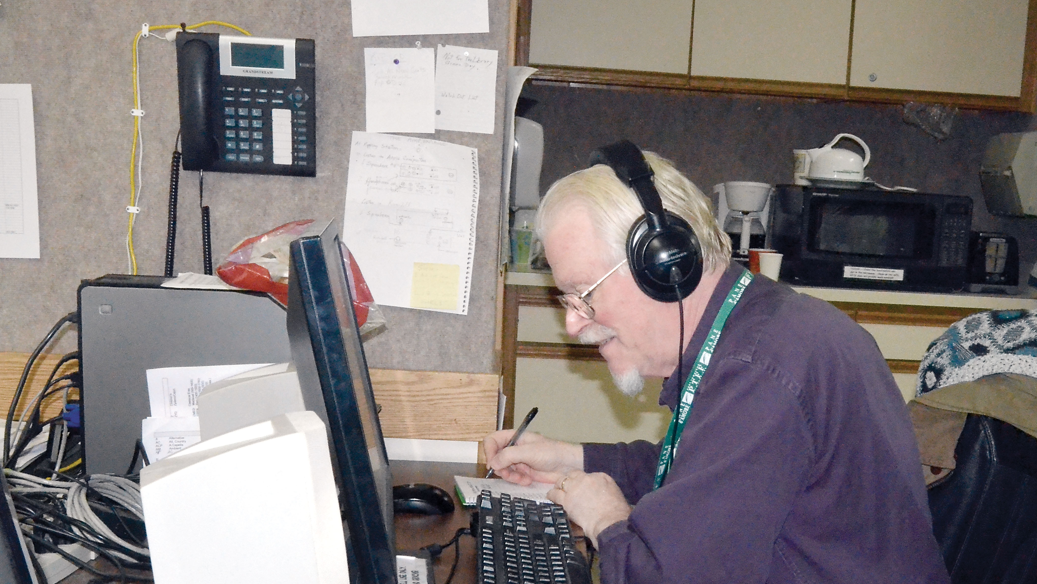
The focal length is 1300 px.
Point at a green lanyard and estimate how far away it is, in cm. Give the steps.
Pixel: (698, 377)
Opposite edges: (652, 489), (747, 270)
Apparent size = sqrt((747 - 652)^2 + (489 - 270)^2) = 239 px
Physical size ≈ 28.5 cm
Distance from the camera = focal length * physical size / apparent size = 1300 * 28.5 / 239 = 155.0 cm
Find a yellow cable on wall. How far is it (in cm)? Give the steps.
Pixel: (137, 127)
Opposite edges: (130, 273), (176, 25)
Apparent size = sqrt((176 - 130)^2 + (273 - 25)^2) = 252 px
Physical size ≈ 38.0 cm
Distance from the camera = focal length * physical size / apparent size = 1300 * 38.0 / 252 = 196.0 cm
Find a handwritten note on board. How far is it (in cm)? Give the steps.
Pixel: (412, 220)
Opposite edges: (397, 137), (431, 310)
Apparent size = sqrt((431 - 397)^2 + (310 - 137)^2) = 176 px
Physical size ≈ 26.8 cm
Distance from the camera = focal length * physical size / apparent size = 1300 * 26.8 / 176 = 198.0 cm
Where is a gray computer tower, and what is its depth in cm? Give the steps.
Pixel: (159, 341)
Opposite edges: (81, 397), (268, 295)
Apparent size = sqrt((268 - 81)^2 + (397 - 295)^2) = 213 px
Physical size ≈ 26.6 cm
Distance from the camera = focal length * physical size / apparent size = 1300 * 26.6 / 213 = 162.3 cm
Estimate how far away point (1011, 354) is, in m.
1.54
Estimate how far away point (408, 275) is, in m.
2.00
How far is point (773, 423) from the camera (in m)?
1.41
